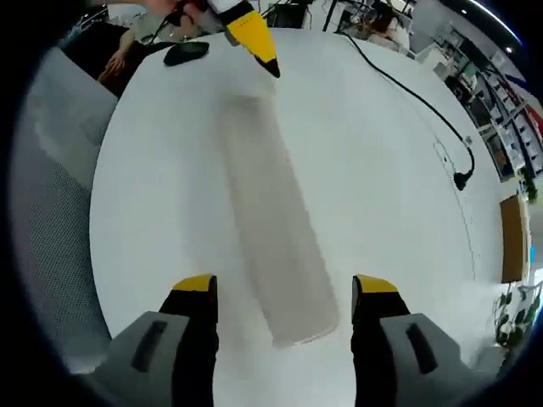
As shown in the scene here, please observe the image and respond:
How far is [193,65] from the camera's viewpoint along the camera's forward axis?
0.24 meters

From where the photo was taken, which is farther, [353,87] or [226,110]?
[353,87]

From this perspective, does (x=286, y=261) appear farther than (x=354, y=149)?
No

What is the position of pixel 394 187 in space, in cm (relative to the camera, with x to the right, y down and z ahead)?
(14.2, -1.3, 19.2)

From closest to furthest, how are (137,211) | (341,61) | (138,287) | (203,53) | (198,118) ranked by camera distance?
(138,287) → (137,211) → (198,118) → (203,53) → (341,61)

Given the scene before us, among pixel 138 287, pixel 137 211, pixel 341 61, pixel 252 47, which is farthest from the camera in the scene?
pixel 341 61

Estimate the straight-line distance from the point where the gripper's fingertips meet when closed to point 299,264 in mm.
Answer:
26

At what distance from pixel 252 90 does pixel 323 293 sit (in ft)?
0.87

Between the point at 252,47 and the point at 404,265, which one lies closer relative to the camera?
the point at 252,47

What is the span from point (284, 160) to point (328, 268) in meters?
0.12

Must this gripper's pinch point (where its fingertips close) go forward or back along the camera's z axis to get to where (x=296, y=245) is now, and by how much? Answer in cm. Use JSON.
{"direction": "forward", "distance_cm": 3.1}

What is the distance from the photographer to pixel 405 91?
0.29 meters

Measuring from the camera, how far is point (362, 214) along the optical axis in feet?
0.57

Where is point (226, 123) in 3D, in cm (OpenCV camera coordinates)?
(-6.4, -8.9, 19.5)

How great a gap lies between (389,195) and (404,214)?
0.03 metres

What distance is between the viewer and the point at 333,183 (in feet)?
0.60

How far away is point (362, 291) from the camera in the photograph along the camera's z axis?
0.08m

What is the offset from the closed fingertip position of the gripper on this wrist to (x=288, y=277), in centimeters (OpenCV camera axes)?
(-0.5, 1.5, 2.0)

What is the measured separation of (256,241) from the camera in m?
0.16

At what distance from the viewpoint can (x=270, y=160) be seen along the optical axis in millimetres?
184

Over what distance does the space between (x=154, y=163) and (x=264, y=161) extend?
5.16 inches

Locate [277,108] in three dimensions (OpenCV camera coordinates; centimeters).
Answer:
(-0.4, -11.4, 21.0)

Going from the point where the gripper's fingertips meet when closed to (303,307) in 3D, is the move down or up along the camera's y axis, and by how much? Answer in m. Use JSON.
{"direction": "down", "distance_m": 0.043}

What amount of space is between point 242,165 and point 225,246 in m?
0.08

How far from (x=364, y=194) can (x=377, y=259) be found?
73mm

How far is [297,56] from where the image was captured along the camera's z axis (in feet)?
0.88

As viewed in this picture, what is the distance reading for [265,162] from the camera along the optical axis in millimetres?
182
